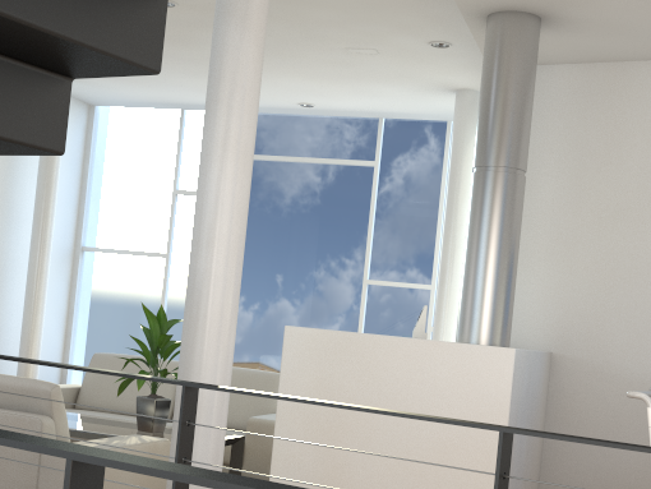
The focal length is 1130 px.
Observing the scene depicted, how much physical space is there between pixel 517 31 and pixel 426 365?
1.70m

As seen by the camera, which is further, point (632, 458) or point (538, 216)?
point (538, 216)

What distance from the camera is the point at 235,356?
331 inches

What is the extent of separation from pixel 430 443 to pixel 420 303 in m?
4.57

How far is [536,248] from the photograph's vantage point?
5.39m

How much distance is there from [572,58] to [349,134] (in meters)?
3.20

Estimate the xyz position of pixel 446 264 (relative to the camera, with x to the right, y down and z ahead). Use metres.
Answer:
(0.74, 0.13, 7.01)

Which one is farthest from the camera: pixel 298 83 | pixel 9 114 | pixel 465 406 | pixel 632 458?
pixel 298 83

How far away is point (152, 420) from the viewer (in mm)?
5169

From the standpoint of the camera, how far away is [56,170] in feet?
25.7

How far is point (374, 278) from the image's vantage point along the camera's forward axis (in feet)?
26.9

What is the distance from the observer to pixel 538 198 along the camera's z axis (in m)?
5.42

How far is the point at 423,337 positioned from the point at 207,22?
85.1 inches

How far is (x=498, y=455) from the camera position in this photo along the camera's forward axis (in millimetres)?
1916

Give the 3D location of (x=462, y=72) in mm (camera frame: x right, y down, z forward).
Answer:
(791, -994, 6650)

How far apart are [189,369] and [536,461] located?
7.81 feet

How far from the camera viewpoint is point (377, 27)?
586 centimetres

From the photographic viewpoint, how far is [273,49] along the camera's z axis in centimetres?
652

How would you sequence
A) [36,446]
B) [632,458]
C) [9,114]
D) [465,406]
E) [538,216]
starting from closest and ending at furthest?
[36,446], [9,114], [465,406], [632,458], [538,216]

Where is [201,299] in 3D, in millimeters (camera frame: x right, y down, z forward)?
(-336, 148, 3035)

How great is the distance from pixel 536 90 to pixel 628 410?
5.15ft

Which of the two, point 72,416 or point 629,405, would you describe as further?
point 72,416
